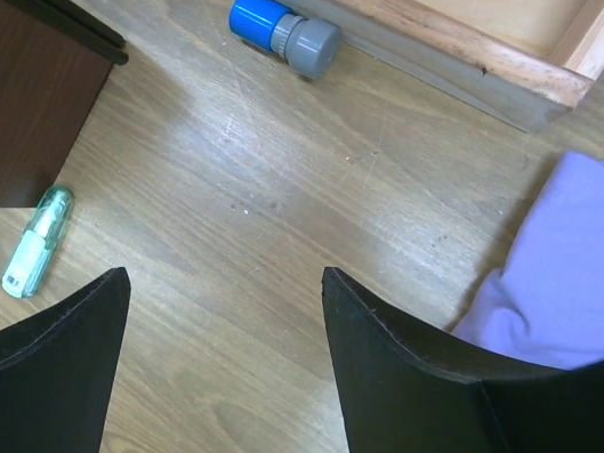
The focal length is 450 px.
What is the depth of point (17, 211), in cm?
33.5
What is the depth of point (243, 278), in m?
0.295
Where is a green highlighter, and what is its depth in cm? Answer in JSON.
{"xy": [29, 263], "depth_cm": 31.6}
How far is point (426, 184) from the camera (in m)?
0.270
